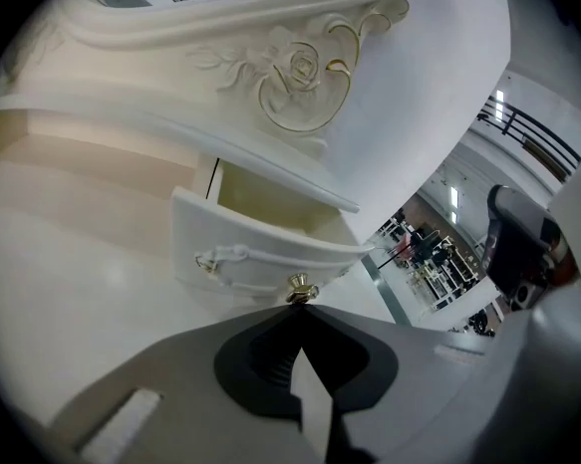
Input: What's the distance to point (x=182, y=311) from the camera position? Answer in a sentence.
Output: The scene depth at point (x=182, y=311) is 8.4 centimetres.
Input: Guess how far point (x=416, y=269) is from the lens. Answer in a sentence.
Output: The estimated depth of point (x=416, y=269) from the camera is 346.6 centimetres.
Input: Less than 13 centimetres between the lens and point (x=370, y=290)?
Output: No
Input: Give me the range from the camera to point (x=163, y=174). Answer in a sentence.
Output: In this image, the depth of point (x=163, y=174) is roughly 15.4 centimetres.
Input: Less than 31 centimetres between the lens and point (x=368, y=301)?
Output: Yes
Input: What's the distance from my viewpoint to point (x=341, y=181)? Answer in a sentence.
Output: The depth of point (x=341, y=181) is 34.3 centimetres.
